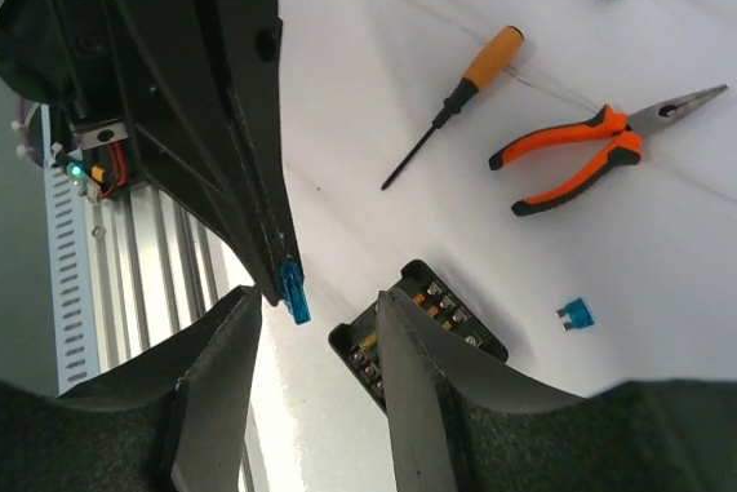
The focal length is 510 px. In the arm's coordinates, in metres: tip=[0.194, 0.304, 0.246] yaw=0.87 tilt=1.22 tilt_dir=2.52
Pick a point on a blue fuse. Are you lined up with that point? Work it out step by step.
Blue fuse: at (291, 270)
Spot straight below the gripper: (399, 366)
Gap right in the image: about -0.011 m
Gap up in the image: about 0.013 m
Image right, in the arm's axes = (cos(yaw), sin(yaw)) = (cos(0.87), sin(0.87)) = (0.645, 0.764)
Image up, in the arm's axes = (-sin(yaw), cos(yaw)) = (-0.764, 0.645)
Move = gap right * image right + gap up * image up = -0.011 * (0.645, 0.764) + 0.013 * (-0.764, 0.645) = (-0.017, 0.000) m
New position = tip + move = (0.194, 0.304) + (-0.017, 0.000) = (0.177, 0.304) m
Length of the move = sqrt((-0.017)^2 + 0.000^2) = 0.017 m
Lined up (within 0.02 m)? 0.017 < 0.02, so yes
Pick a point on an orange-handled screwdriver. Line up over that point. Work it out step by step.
Orange-handled screwdriver: at (497, 54)
Spot straight below the gripper: (399, 366)
Gap right in the image: about 0.092 m
Gap up in the image: about 0.231 m
Image right, in the arm's axes = (cos(yaw), sin(yaw)) = (cos(0.87), sin(0.87)) = (0.645, 0.764)
Image up, in the arm's axes = (-sin(yaw), cos(yaw)) = (-0.764, 0.645)
Move = gap right * image right + gap up * image up = 0.092 * (0.645, 0.764) + 0.231 * (-0.764, 0.645) = (-0.117, 0.219) m
New position = tip + move = (0.194, 0.304) + (-0.117, 0.219) = (0.077, 0.523) m
Length of the move = sqrt((-0.117)^2 + 0.219^2) = 0.248 m
Already lined up (within 0.02 m)? 0.248 >= 0.02, so no
